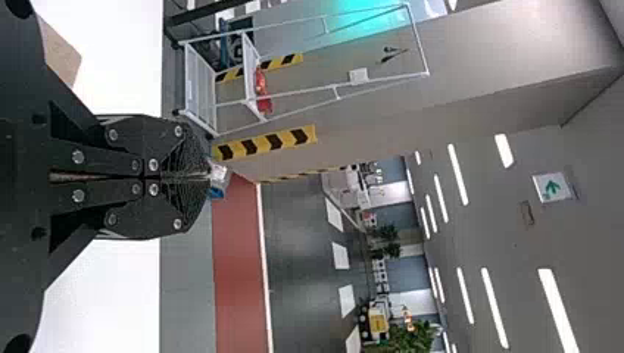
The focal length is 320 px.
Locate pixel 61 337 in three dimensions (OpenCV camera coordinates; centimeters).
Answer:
(-27.2, 17.3, 33.8)

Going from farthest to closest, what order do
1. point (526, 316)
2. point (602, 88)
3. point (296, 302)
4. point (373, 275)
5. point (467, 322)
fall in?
1. point (373, 275)
2. point (467, 322)
3. point (526, 316)
4. point (296, 302)
5. point (602, 88)

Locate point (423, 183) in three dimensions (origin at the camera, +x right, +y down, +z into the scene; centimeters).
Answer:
(364.3, 27.2, 1094.4)

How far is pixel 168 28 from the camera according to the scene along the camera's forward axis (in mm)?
2090

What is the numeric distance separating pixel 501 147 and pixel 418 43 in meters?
2.510

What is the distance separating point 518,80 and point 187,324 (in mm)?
2422

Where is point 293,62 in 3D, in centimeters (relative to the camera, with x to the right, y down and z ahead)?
(-17.7, -85.9, 242.9)

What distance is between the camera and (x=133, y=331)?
425mm

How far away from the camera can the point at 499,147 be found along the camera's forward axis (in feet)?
12.850

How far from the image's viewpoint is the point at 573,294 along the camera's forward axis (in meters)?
2.911

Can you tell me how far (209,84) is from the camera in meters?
2.413

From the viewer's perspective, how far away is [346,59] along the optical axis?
2.318 m

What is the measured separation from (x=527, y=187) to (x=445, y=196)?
453.3 centimetres

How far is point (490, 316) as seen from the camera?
5.771 meters

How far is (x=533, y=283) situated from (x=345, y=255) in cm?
434.4

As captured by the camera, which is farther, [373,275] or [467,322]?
[373,275]

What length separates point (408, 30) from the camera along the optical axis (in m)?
2.251

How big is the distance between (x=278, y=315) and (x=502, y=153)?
3.156 metres

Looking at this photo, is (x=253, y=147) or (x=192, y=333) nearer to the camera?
(x=192, y=333)

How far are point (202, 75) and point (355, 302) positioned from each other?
6922mm

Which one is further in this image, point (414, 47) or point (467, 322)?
point (467, 322)

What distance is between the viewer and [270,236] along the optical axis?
10.686 ft

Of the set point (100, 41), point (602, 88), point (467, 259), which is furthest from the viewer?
point (467, 259)
